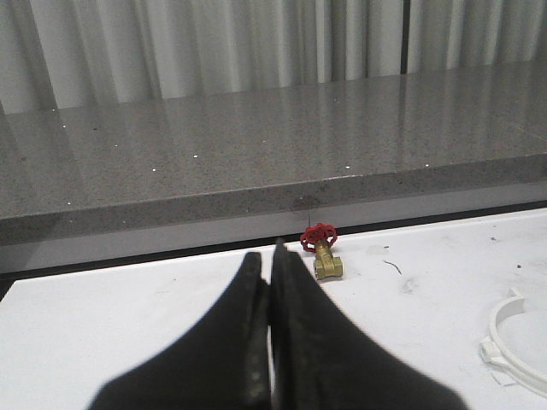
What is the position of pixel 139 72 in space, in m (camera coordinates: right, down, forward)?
(-0.357, -0.302, 1.118)

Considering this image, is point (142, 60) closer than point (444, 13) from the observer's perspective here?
Yes

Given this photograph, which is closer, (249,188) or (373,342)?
(373,342)

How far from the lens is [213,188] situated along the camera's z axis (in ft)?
1.927

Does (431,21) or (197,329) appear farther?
(431,21)

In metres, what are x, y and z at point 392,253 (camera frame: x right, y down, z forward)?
(0.162, 0.092, 0.575)

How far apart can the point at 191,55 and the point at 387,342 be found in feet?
3.082

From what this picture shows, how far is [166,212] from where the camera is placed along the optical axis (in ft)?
1.896

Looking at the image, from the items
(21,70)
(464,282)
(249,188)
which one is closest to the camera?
(464,282)

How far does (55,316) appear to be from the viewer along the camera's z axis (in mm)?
511

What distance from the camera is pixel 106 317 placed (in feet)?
1.650

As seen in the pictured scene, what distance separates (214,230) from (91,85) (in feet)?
2.420

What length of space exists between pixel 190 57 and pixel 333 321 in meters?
1.145

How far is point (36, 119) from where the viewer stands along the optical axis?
1.035 m

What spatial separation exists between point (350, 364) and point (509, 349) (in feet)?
1.319

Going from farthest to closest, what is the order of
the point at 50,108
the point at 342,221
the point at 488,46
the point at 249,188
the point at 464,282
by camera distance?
the point at 488,46 → the point at 50,108 → the point at 342,221 → the point at 249,188 → the point at 464,282

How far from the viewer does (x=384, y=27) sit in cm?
116.9

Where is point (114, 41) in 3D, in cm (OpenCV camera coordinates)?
(-40.1, -36.2, 105.8)

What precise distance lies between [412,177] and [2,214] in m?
0.560

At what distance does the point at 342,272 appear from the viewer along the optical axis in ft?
1.735

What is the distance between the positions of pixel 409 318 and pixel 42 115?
99.5 centimetres

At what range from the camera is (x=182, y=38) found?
1100 mm

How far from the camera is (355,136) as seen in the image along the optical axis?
0.743 meters
